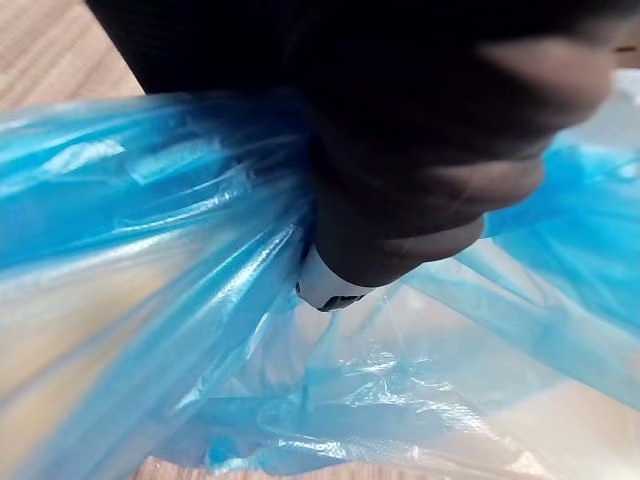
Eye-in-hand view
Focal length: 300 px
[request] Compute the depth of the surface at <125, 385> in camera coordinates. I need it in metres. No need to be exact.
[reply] Approx. 0.12 metres.
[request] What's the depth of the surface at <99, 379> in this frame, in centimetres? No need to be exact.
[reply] Approx. 11 centimetres.
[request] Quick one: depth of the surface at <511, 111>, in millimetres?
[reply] Approx. 44 millimetres.
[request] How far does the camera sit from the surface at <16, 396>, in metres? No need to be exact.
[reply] Approx. 0.10 metres.
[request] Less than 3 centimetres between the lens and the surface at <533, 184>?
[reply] No.
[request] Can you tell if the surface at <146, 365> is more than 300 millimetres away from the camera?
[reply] No.
